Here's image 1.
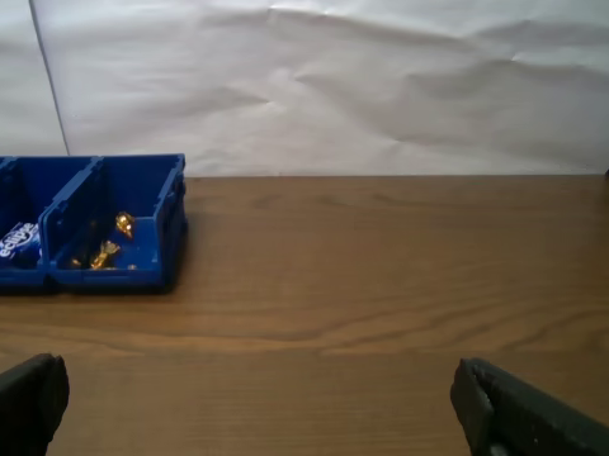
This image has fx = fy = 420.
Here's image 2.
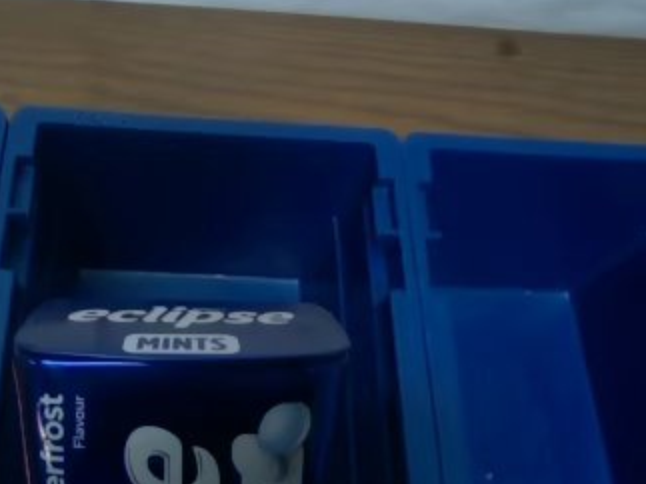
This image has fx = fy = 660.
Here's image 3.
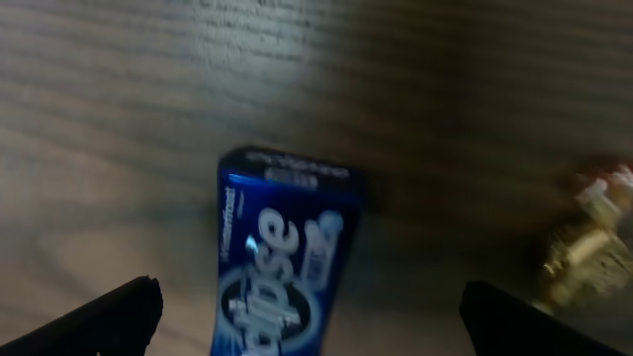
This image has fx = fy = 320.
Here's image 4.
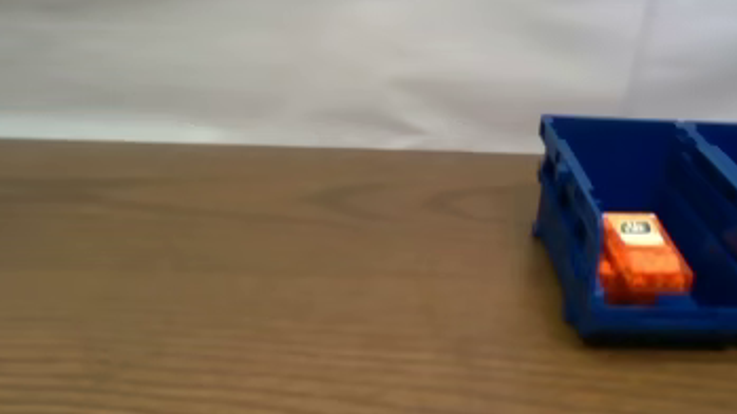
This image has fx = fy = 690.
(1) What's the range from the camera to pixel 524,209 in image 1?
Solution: 0.55 metres.
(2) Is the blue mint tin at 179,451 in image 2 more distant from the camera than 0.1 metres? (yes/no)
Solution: No.
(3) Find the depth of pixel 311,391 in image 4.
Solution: 0.34 metres.
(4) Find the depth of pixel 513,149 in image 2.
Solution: 0.19 metres.
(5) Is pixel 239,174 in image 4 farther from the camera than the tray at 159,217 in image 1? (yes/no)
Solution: Yes.
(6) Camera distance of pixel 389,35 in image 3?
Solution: 0.08 metres.
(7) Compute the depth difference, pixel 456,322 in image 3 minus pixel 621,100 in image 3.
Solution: 0.03 metres.
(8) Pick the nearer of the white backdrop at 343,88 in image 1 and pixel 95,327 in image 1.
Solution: Pixel 95,327 in image 1.
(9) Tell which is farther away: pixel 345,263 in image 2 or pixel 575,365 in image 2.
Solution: Pixel 575,365 in image 2.
